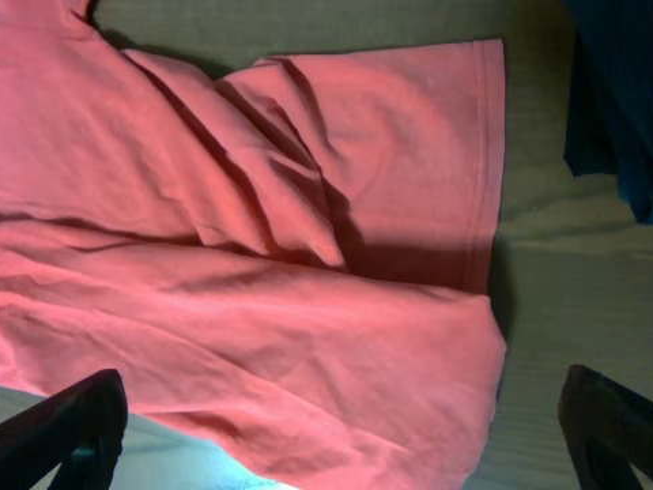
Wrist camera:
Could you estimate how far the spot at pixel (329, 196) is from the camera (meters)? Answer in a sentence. The distance from the camera to the spot at pixel (329, 196) is 0.315 m.
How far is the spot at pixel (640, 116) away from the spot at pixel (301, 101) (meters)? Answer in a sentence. The segment joining the spot at pixel (640, 116) and the spot at pixel (301, 101) has a length of 0.199 m.
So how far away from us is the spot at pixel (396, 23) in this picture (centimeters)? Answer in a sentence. The spot at pixel (396, 23) appears at a camera distance of 30.3 cm.
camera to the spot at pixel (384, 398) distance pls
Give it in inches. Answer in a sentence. From where the picture was taken, the spot at pixel (384, 398) is about 11.5 in away.
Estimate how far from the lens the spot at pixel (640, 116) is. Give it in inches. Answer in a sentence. The depth of the spot at pixel (640, 116) is 8.3 in.
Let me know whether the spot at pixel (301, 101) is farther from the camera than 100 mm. yep
